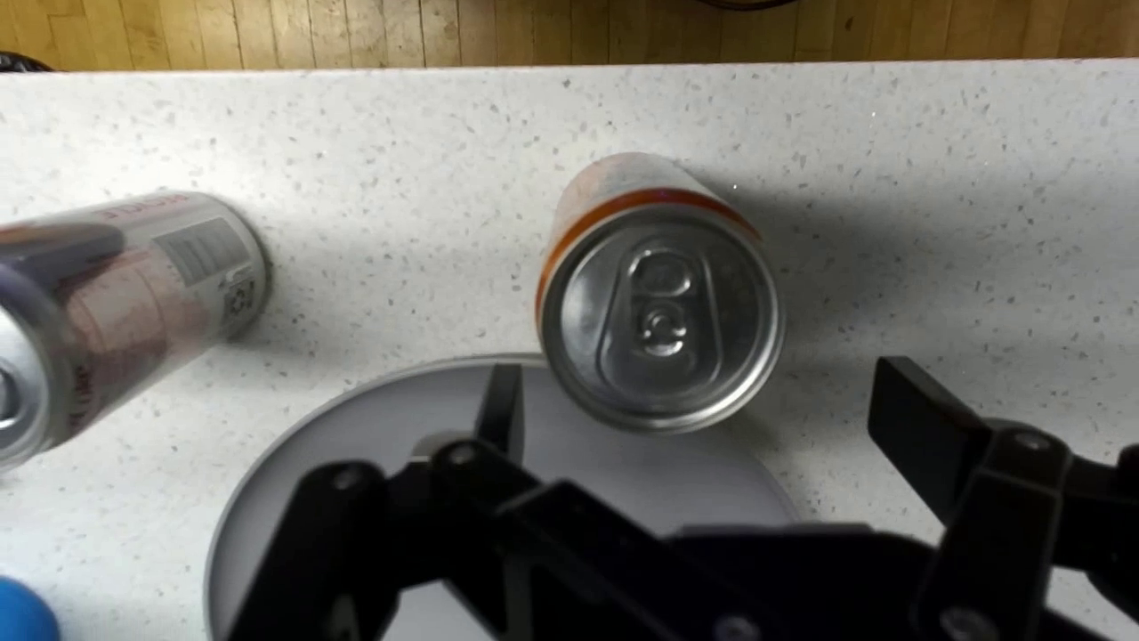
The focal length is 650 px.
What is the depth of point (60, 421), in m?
0.156
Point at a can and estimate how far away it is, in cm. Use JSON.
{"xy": [658, 310], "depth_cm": 14.4}
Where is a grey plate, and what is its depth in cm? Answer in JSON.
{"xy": [686, 479], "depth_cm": 27.4}
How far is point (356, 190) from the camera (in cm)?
24.0
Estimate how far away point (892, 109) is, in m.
0.229
